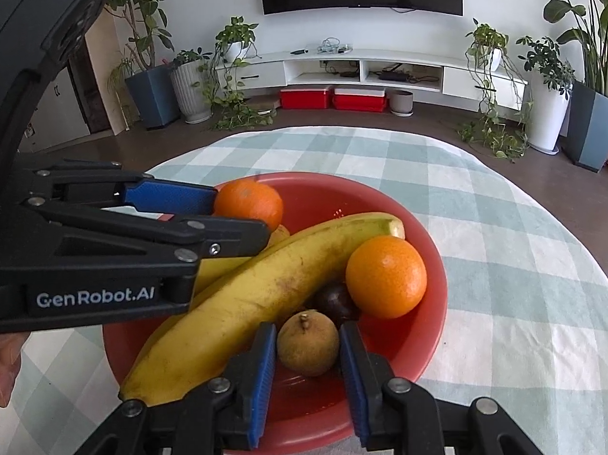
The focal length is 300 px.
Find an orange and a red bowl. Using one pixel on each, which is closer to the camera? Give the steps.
Orange: at (386, 279), depth ≈ 12.1 cm
Red bowl: at (309, 415), depth ≈ 9.7 cm
Compare the depths: 9.7 < 12.1
Closer to the camera: red bowl
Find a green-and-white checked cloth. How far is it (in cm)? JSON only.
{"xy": [539, 333], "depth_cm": 15.5}
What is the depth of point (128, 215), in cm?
8.2
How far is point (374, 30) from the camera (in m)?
1.50
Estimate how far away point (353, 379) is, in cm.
8.0
